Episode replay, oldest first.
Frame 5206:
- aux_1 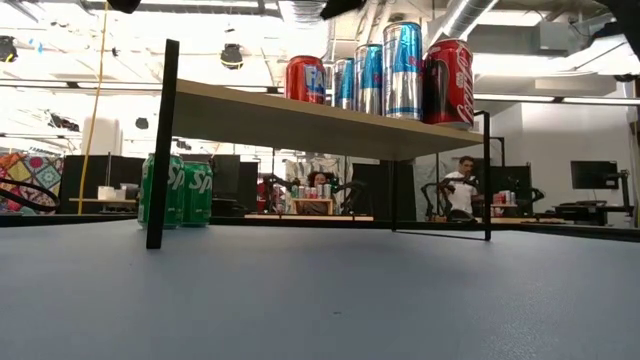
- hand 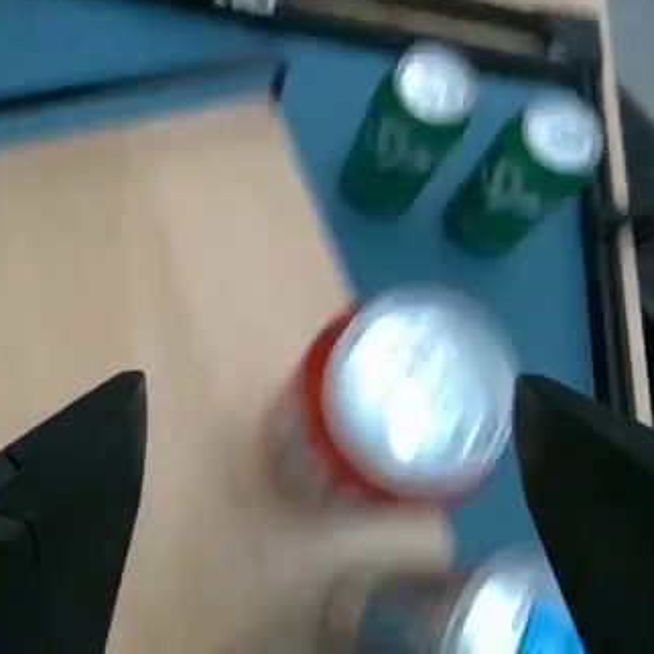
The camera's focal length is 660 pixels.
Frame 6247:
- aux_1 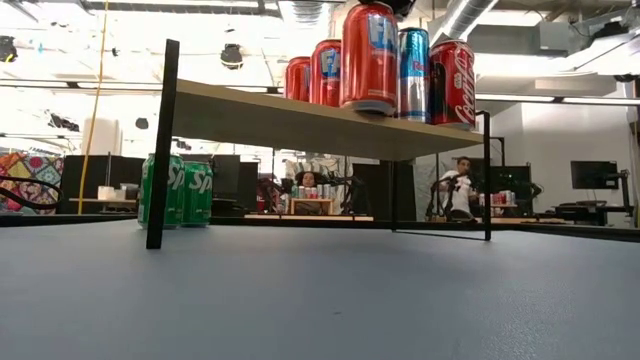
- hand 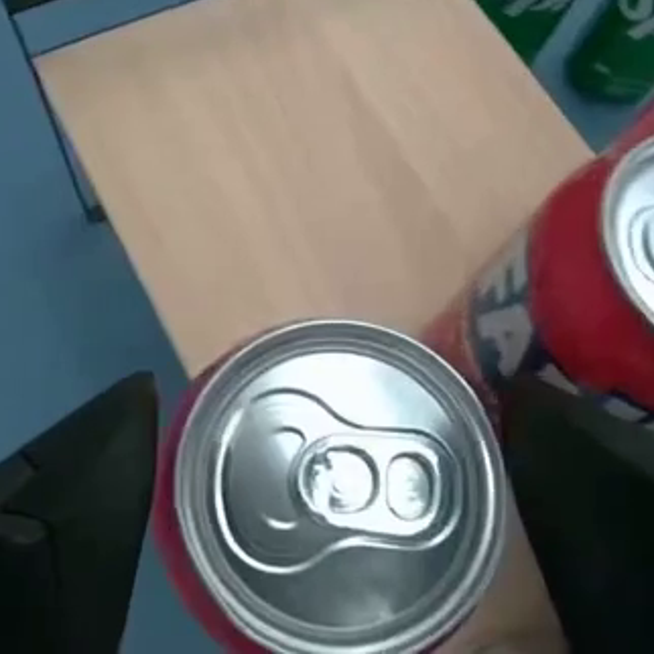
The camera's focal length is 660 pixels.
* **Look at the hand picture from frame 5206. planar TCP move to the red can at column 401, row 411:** 2.4 centimeters right / 3.8 centimeters down
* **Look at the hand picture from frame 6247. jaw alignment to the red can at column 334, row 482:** 0.2 centimeters left / 0.3 centimeters down
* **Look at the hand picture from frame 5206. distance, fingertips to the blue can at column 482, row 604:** 7.9 centimeters
